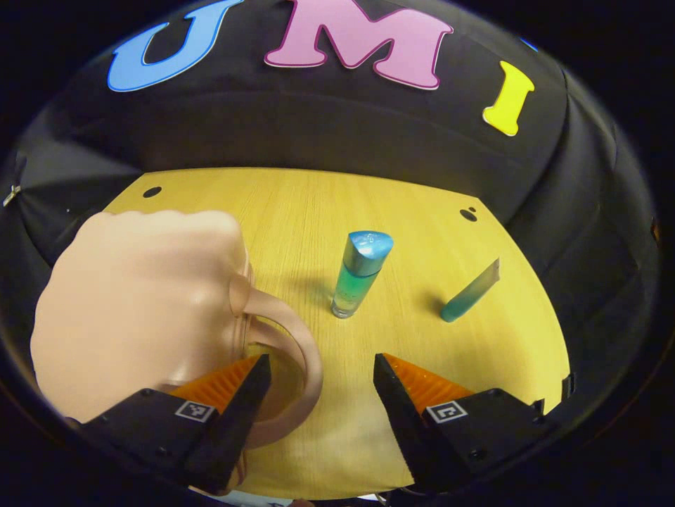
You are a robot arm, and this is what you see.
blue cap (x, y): (359, 271)
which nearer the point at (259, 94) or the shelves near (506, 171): No shelves in this image.
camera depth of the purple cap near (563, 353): Not in this picture.
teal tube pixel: (468, 292)
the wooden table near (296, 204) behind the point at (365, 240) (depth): 10.4 inches.
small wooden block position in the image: Not in view.
